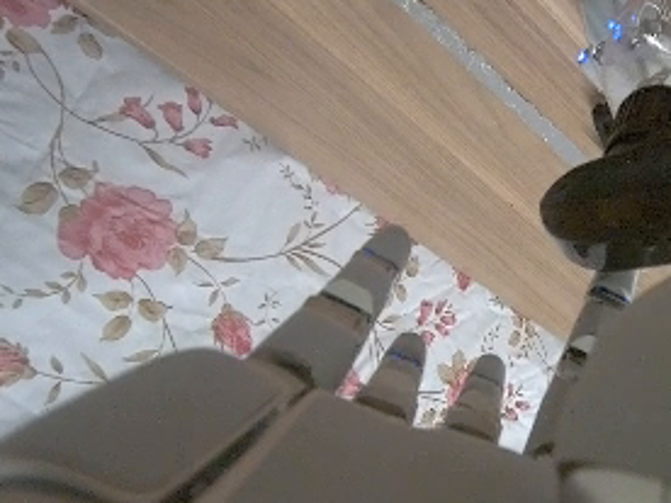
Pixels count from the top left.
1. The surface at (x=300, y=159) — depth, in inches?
24.1 in
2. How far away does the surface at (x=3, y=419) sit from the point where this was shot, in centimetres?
50.3 cm
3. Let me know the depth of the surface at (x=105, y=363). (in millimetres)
532 mm
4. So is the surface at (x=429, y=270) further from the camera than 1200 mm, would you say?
No
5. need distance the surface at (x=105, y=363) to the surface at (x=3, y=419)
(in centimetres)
7.1 cm
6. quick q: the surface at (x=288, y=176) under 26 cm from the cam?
No
